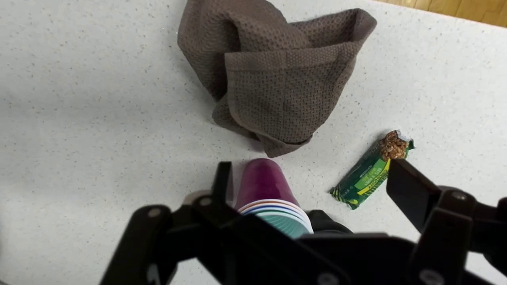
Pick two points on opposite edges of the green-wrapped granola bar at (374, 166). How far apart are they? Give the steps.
Actual size: about 11.8 cm
Edges: (342, 201), (401, 138)
Size in pixels = sqrt((401 - 342)^2 + (201 - 138)^2) = 86 px
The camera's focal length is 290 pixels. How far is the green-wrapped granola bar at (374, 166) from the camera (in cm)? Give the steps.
Depth = focal length * actual size / size in pixels = 290 * 11.8 / 86 = 39.8 cm
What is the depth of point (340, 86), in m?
0.321
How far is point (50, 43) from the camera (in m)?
0.336
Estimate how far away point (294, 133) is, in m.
0.342
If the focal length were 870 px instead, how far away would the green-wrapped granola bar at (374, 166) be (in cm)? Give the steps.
Depth = focal length * actual size / size in pixels = 870 * 11.8 / 86 = 119.4 cm
